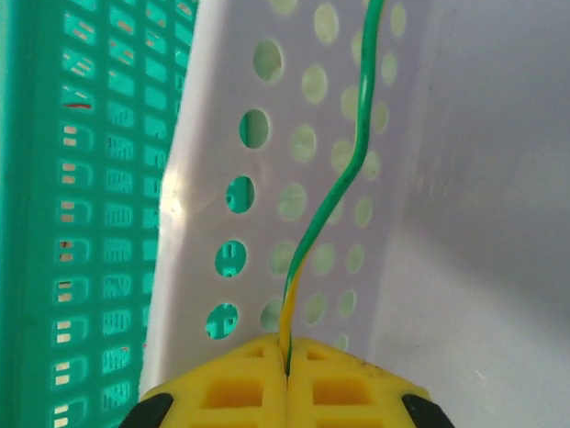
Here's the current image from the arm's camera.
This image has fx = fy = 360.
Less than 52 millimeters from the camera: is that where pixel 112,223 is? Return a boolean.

false

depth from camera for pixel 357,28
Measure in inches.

That's 3.6 inches.

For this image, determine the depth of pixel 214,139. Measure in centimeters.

6.8 centimeters or so.

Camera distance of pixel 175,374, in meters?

Somewhere near 0.074 meters.

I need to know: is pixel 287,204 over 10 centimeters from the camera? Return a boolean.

false

